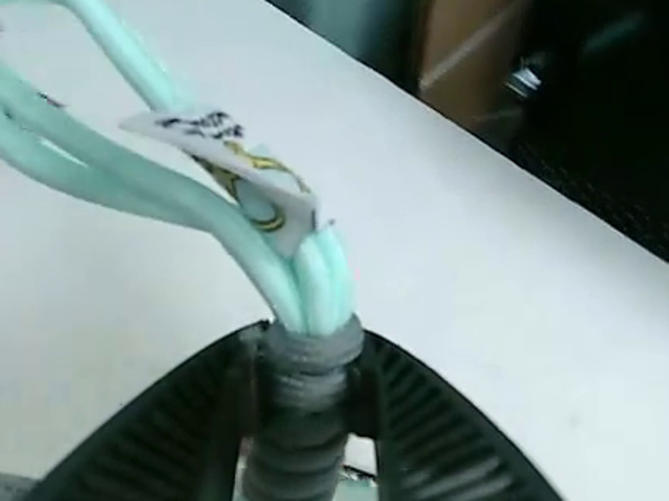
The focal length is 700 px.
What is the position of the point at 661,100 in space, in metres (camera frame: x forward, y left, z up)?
(0.575, -0.268, 0.122)

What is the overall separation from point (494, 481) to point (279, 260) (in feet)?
0.167

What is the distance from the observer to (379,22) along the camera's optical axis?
1209mm

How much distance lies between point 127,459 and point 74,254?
0.398m

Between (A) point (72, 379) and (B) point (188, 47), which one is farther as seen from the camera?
(B) point (188, 47)

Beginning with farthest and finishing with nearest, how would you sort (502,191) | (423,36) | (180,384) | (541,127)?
(423,36) → (541,127) → (502,191) → (180,384)

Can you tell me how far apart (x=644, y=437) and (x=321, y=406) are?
376 millimetres

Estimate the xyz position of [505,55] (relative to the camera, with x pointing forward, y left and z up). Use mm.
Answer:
(1468, -358, 409)

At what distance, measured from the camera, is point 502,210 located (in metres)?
0.534

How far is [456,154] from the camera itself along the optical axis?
565 mm

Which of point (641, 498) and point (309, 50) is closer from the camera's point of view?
point (641, 498)

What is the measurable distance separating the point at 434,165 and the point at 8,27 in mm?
370

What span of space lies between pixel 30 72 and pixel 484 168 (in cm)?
36.7

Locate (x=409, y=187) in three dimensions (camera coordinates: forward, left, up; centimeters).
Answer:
(53.8, -5.8, 4.9)

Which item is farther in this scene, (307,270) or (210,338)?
(210,338)

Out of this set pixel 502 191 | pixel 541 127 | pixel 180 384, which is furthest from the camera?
pixel 541 127

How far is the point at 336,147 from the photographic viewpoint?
1.814ft

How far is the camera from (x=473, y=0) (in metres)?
1.203

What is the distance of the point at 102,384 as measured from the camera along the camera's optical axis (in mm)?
416

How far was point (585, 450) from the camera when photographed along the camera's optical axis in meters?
0.428

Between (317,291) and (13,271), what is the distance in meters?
0.387

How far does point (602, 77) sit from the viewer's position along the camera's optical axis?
0.620 m

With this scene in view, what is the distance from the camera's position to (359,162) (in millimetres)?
548
